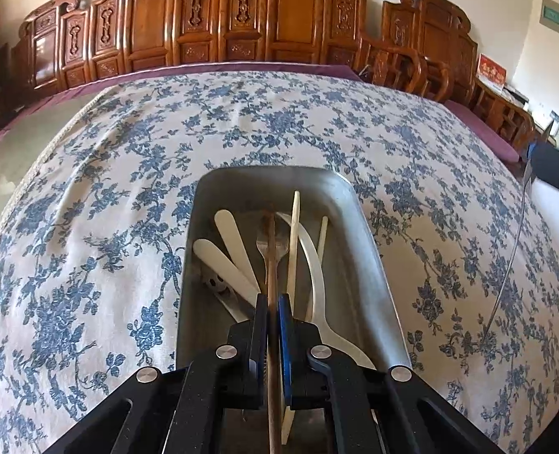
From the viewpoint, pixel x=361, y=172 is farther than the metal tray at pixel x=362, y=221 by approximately 13.0 centimeters.
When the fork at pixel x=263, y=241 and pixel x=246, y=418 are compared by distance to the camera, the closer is pixel x=246, y=418.
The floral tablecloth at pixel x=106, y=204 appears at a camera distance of 23.7 centimeters.
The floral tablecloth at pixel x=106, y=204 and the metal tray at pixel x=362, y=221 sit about 25.8 centimeters from each other.
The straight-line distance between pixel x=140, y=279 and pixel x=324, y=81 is 58.7 centimeters.
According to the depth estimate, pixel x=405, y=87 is 75.0 centimeters from the camera.
